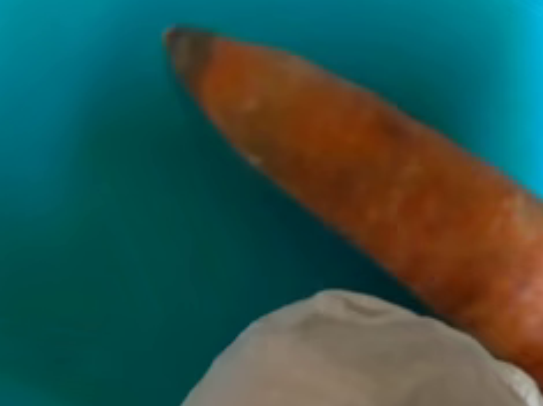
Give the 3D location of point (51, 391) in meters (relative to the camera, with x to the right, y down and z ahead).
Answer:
(-0.032, 0.028, 0.115)

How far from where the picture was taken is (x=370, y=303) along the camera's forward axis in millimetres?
86

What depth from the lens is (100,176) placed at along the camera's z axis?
107mm

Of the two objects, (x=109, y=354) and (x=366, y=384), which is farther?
(x=109, y=354)

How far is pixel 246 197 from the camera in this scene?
104mm

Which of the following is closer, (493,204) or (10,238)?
(493,204)

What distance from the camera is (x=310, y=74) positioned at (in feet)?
0.281

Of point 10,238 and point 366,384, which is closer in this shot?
point 366,384

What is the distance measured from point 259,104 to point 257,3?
20mm

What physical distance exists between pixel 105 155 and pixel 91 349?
0.094 feet

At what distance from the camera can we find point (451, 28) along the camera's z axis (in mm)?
96

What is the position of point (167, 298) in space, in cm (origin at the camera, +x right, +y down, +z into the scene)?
(-1.4, 1.4, 10.9)

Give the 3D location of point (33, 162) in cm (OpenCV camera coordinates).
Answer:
(-3.1, -0.5, 10.8)

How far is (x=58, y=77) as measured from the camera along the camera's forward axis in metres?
0.105

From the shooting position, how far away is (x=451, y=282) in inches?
3.23

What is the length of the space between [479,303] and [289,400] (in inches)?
0.93

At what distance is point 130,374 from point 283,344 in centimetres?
3.6

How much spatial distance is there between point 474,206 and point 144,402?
0.060 metres

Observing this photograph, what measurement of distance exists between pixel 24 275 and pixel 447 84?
64mm

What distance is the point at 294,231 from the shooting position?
10.4 centimetres

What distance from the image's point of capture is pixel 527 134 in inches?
3.81
